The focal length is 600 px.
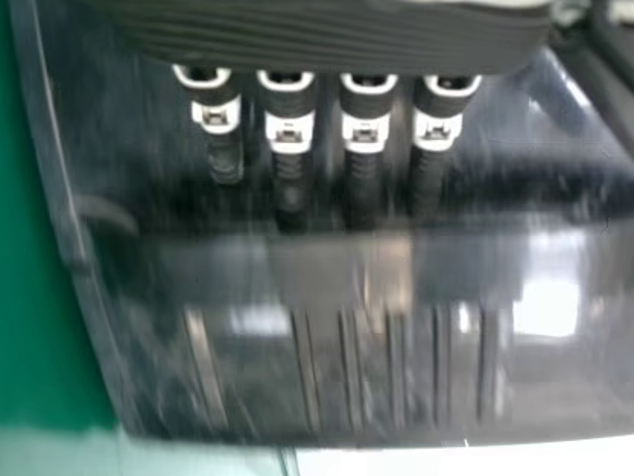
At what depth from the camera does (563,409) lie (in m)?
0.23

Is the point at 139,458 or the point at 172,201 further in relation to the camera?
the point at 139,458

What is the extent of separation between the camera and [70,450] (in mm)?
234

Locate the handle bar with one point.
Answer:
(365, 265)

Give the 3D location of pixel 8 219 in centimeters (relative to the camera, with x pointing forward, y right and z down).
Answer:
(20.3, -11.4, -0.5)

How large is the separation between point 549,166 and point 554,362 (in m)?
0.08

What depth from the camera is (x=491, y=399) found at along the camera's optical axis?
0.23 m

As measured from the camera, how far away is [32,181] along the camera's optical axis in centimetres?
21.8

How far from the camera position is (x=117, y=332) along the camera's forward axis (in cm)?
22.9

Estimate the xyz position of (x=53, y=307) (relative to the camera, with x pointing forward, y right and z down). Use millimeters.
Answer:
(230, -107, 30)

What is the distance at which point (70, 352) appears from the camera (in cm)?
24.1

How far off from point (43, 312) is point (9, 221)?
1.60 inches

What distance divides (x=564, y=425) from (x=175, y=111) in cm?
20.1

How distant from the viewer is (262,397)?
238mm

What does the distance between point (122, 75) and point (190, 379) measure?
12.2cm

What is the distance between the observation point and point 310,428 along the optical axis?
0.24 metres

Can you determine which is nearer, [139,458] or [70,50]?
[70,50]
